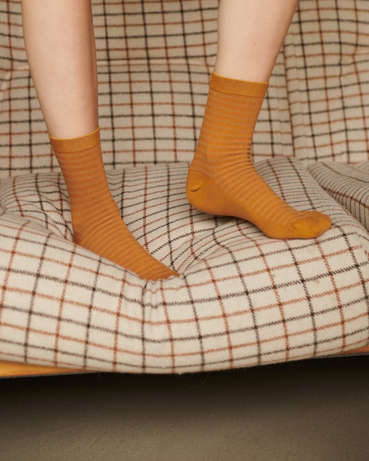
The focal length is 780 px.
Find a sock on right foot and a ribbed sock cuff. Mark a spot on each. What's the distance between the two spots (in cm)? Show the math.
Sock on right foot: pixel (237, 169), depth ~ 116.0 cm
Ribbed sock cuff: pixel (238, 86), depth ~ 111.7 cm
Gap across the image ~ 11.5 cm
Depth gap = 116.0 - 111.7 = 4.3 cm
Total distance = sqrt(gap across the image**2 + depth gap**2) = sqrt(11.5**2 + 4.3**2) = 12.3 cm
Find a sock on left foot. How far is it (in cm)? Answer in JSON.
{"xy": [100, 209], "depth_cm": 119.6}
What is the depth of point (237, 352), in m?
1.05
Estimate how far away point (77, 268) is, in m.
1.06
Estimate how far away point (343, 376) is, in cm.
120.9
